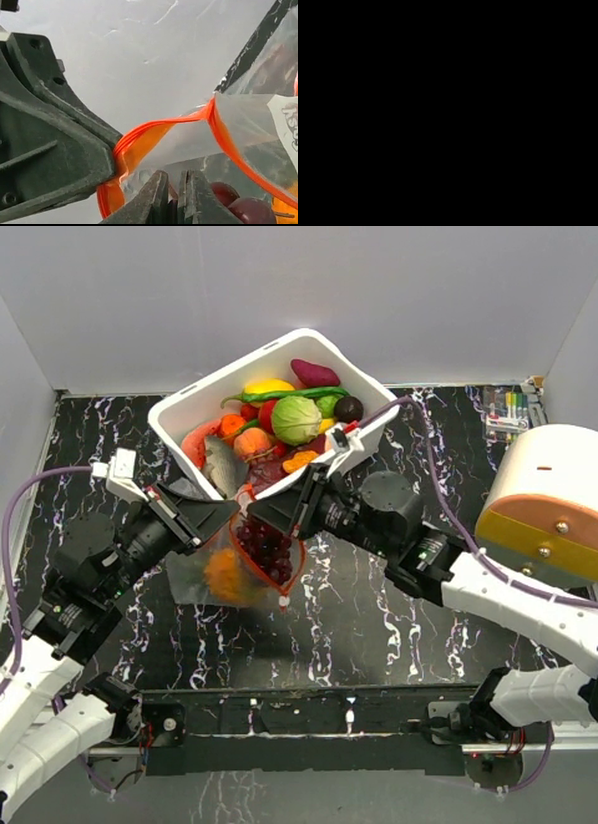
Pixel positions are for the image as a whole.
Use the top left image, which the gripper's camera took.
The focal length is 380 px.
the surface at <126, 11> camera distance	65 centimeters
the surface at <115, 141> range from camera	16 centimeters
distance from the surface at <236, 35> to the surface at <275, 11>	9 centimeters
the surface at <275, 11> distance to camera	65 centimeters
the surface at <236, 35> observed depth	71 centimeters
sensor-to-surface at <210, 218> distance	9 centimeters
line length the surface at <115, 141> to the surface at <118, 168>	1 centimeter
